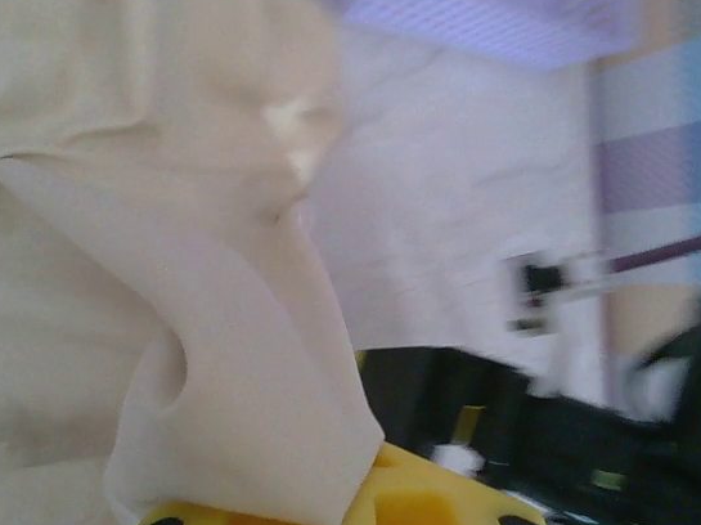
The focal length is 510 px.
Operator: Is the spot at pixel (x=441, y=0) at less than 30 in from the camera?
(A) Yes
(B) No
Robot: (A) Yes
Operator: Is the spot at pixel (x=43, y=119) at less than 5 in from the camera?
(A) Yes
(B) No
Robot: (B) No
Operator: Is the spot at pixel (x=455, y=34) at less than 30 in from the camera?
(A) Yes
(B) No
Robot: (A) Yes
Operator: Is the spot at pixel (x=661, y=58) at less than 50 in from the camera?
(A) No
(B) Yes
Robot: (B) Yes
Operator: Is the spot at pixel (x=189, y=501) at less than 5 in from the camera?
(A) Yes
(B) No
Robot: (A) Yes
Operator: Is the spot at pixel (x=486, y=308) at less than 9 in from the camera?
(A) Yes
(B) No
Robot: (B) No
